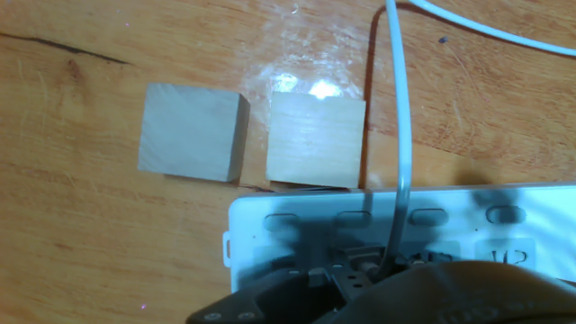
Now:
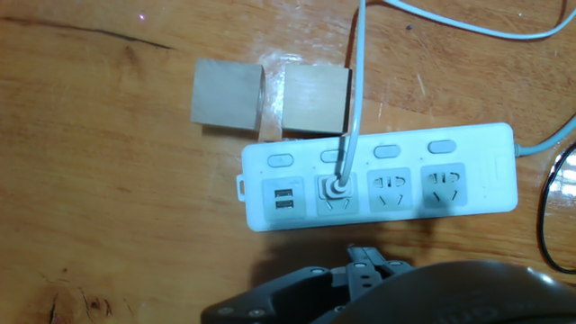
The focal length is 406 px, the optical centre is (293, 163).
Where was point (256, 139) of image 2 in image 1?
[237, 185]
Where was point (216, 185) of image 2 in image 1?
[182, 244]
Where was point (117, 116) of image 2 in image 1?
[55, 151]
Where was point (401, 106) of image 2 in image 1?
[430, 145]
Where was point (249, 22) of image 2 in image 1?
[230, 31]
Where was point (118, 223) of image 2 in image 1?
[55, 290]
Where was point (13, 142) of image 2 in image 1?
out of view
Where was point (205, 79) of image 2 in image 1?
[160, 112]
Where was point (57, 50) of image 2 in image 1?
out of view
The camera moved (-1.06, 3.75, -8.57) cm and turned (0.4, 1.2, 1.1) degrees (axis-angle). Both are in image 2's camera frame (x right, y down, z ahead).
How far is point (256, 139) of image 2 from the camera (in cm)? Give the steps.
Same point in image 1: (237, 185)
Lens distortion: small
Without the rotation = (237, 185) rotated by (-0.4, -1.2, -1.1) degrees = (229, 189)
Shift in y = 189 - 139 = 50 px
Pixels from centre = 189 - 163 = 26 px
Depth = (focal length * move down - pixels from centre * move ahead) / shift = (406 * 3.75 - 26 * (-8.57)) / 50 = (1522.5 - (-222.82)) / 50 = 1745.32 / 50 = 34.9 cm
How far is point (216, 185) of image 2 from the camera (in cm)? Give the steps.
Same point in image 1: (182, 244)
Lens distortion: small
Without the rotation = (182, 244) rotated by (-0.4, -1.2, -1.1) degrees = (174, 250)
Shift in y = 250 - 185 = 65 px
Pixels from centre = 250 - 163 = 87 px
Depth = (focal length * move down - pixels from centre * move ahead) / shift = (406 * 3.75 - 87 * (-8.57)) / 65 = (1522.5 - (-745.59)) / 65 = 2268.09 / 65 = 34.9 cm
